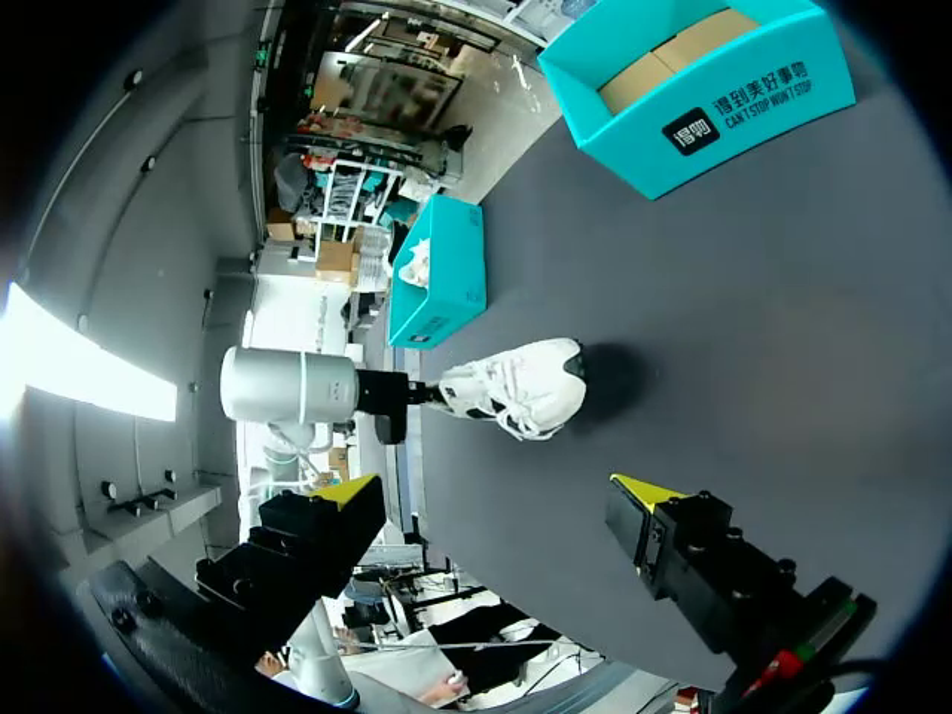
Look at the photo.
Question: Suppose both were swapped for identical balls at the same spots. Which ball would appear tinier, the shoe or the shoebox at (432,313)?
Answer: the shoebox

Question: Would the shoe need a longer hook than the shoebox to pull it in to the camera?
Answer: no

